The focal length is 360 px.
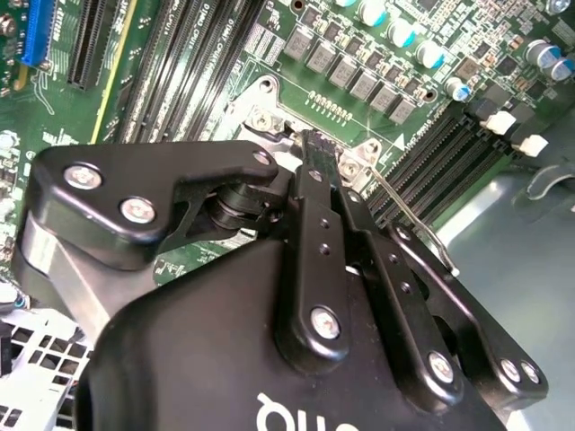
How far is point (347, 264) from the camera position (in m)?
0.11

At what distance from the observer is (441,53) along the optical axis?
0.447 ft

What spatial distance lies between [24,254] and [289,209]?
0.221ft

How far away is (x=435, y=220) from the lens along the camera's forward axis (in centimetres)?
19.5

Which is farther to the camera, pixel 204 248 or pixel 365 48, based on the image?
pixel 204 248

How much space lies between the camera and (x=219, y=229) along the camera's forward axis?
0.380 ft

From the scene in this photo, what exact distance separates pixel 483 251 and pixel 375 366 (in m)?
0.13

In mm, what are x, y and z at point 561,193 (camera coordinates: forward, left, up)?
(151, -119, 9)

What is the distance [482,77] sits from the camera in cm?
15.0

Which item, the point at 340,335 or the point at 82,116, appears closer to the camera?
the point at 340,335

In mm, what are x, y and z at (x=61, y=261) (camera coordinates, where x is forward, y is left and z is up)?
(72, 45, -10)

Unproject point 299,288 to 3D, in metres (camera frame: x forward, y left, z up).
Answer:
(0.072, -0.003, -0.015)

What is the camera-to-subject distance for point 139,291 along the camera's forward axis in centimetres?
7.2

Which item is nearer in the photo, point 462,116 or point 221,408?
point 221,408

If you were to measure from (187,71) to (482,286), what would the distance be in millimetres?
164

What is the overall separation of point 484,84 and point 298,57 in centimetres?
8.1

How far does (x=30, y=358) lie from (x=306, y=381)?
284mm

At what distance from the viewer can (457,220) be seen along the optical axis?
19.3cm

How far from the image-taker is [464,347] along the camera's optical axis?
0.10 meters

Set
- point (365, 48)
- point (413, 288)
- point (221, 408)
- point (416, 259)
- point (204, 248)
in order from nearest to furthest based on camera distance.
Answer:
point (221, 408), point (413, 288), point (416, 259), point (365, 48), point (204, 248)

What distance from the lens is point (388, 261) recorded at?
9.8 cm

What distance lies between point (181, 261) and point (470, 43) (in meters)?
0.18

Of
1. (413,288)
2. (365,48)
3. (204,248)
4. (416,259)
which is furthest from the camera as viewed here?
(204,248)
